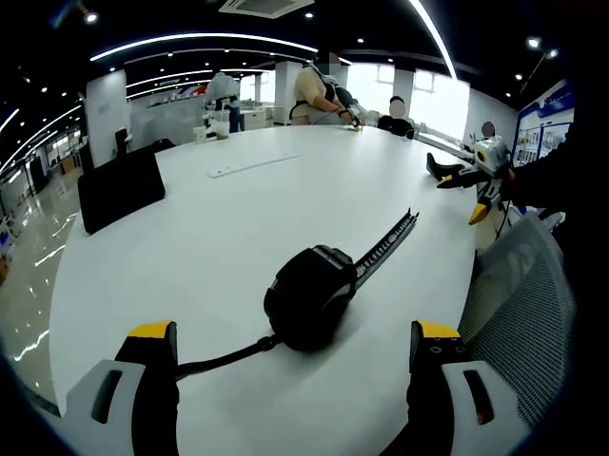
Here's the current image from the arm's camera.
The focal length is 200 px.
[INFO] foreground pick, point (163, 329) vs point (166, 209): point (163, 329)
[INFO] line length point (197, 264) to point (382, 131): 76.3 inches
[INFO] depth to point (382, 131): 64.5 inches
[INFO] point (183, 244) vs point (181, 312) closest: point (181, 312)
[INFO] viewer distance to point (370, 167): 25.1 inches
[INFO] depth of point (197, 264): 10.0 inches
